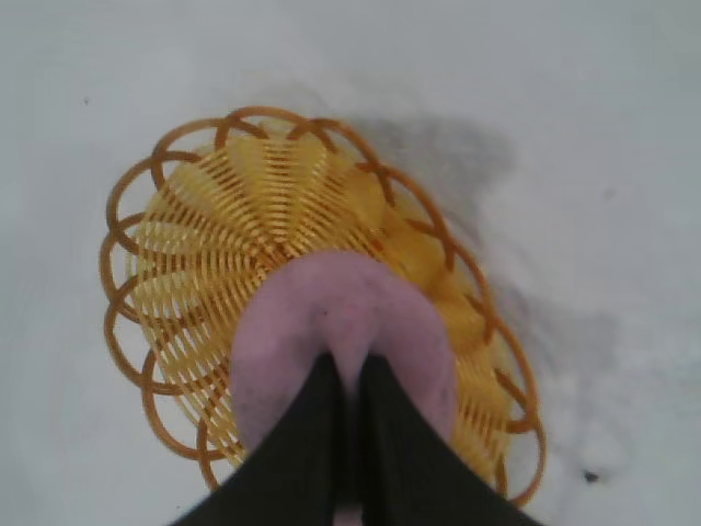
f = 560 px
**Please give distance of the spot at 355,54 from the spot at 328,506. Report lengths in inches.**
6.9 in

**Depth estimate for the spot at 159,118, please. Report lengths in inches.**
9.5 in

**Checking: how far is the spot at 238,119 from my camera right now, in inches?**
8.9 in

